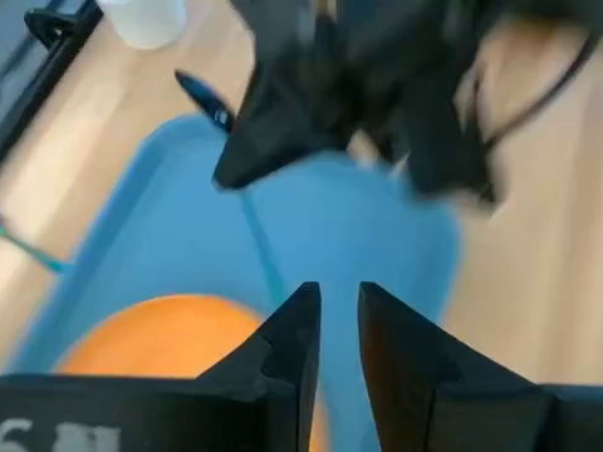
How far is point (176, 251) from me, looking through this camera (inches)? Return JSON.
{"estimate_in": 16.7}

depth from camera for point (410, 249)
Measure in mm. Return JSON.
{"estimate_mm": 405}

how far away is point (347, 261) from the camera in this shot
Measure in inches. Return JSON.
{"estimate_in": 16.0}

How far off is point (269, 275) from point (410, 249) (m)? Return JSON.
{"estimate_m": 0.142}

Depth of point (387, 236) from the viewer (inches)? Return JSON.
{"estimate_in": 16.2}

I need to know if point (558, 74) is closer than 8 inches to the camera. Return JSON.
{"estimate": false}

